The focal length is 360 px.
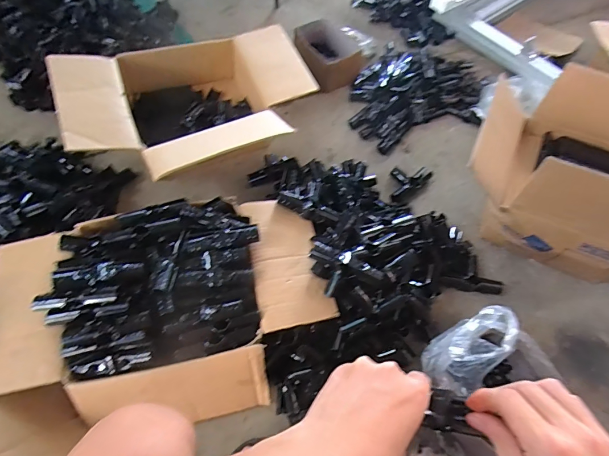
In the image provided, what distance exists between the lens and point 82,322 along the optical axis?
1.859 ft

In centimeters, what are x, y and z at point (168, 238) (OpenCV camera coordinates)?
(-24.7, 1.9, 65.8)

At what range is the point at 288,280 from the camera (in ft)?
2.164

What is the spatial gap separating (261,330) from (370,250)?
0.243 metres

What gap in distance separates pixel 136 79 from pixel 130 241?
0.490 m

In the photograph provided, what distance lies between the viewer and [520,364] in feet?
2.175

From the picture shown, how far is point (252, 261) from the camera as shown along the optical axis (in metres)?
0.657

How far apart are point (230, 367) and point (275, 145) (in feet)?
1.998

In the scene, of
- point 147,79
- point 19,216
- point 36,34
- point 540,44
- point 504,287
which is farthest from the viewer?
point 540,44

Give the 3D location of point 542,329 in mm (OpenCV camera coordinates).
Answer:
(509, 217, 776)

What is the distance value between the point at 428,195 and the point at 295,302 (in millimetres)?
509

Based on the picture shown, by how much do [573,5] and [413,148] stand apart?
1224 mm

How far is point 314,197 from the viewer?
28.94 inches

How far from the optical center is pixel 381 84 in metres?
1.073

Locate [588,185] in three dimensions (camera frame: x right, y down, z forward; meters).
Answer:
(0.547, -0.082, 0.700)

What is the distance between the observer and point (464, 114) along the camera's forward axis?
42.78 inches

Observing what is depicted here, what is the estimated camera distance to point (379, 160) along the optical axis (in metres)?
0.991

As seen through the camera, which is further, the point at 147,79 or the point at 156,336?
the point at 147,79

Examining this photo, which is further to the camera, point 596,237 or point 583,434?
point 596,237

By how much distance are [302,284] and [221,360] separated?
18.6 centimetres

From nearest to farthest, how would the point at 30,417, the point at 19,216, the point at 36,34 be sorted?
1. the point at 30,417
2. the point at 19,216
3. the point at 36,34

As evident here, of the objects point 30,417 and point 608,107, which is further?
point 608,107

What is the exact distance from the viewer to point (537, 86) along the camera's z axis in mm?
1025
